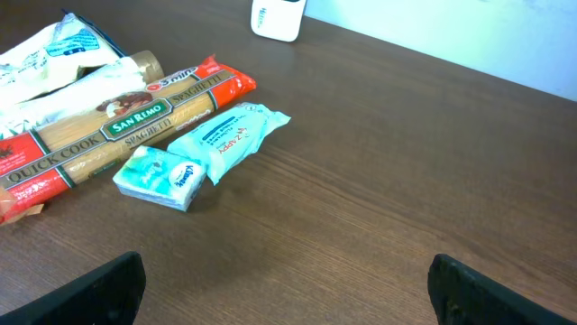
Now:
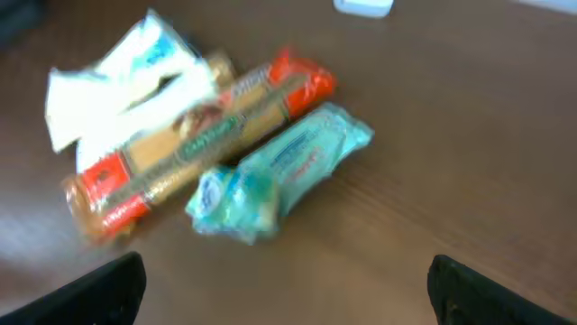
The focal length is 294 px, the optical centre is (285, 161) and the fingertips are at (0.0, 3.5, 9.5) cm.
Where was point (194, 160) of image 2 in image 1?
[123, 136]
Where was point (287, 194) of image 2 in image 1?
[217, 165]
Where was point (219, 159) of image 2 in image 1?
[149, 138]
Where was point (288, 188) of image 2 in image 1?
[217, 160]
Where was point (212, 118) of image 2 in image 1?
[142, 100]
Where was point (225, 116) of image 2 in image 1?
[156, 99]
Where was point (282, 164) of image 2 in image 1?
[211, 142]
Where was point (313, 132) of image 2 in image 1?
[238, 118]
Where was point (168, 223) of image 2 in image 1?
[89, 199]
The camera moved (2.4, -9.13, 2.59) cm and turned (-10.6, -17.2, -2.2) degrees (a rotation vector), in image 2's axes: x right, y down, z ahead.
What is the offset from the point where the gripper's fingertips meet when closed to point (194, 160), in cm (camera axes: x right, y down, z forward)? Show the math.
In image 1: (123, 136)
Lens distortion: small
With the camera's turn undone = (123, 136) rotated by (10.6, 17.2, 2.2) degrees = (223, 81)
Parallax in y = 81 - 160 = -79 px
Pixels from centre = 81 - 161 = -80 px
Depth = (focal length * move down - pixels from centre * move ahead) / parallax = (294 * (-9.13) - (-80) * 2.59) / (-79) = (-2684.22 - (-207.2)) / (-79) = -2477.02 / (-79) = 31.4 cm
Right of the camera = (x - centre x) * depth / focal length = (194 - 285) * 31.4 / 294 = -9.7 cm
Down from the camera = (y - centre y) * depth / focal length = (160 - 161) * 31.4 / 294 = -0.1 cm
From the fingertips = (right, down, depth) - fingertips = (-9.7, -0.1, 31.4) - (0.0, 3.5, 9.5) = (-9.7, -3.6, 21.9) cm
If I closed now, would that point be between the fingertips? no
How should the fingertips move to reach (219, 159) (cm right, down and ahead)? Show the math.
In image 1: (149, 138)
Lens distortion: small
With the camera's turn undone = (149, 138) rotated by (10.6, 17.2, 2.2) degrees = (245, 83)
Parallax in y = 83 - 159 = -76 px
Pixels from centre = 83 - 161 = -78 px
Depth = (focal length * move down - pixels from centre * move ahead) / parallax = (294 * (-9.13) - (-78) * 2.59) / (-76) = (-2684.22 - (-202.02)) / (-76) = -2482.2 / (-76) = 32.7 cm
Right of the camera = (x - centre x) * depth / focal length = (219 - 285) * 32.7 / 294 = -7.3 cm
Down from the camera = (y - centre y) * depth / focal length = (159 - 161) * 32.7 / 294 = -0.2 cm
From the fingertips = (right, down, depth) - fingertips = (-7.3, -0.2, 32.7) - (0.0, 3.5, 9.5) = (-7.3, -3.7, 23.2) cm
If I closed now, would that point be between the fingertips? no
